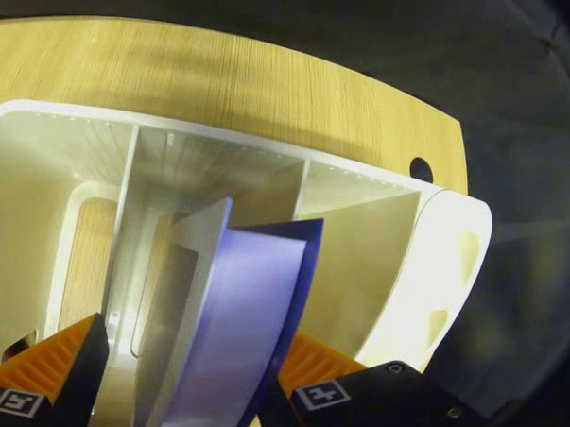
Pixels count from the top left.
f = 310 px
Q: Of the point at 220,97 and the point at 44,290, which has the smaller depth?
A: point at 44,290
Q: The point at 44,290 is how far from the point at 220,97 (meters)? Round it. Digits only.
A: 0.30
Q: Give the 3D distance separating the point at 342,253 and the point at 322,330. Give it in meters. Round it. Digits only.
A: 0.07
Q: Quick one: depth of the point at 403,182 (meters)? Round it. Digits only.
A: 0.17
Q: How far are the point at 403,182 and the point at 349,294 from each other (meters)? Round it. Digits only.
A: 0.10
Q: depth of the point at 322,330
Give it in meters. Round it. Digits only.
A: 0.24
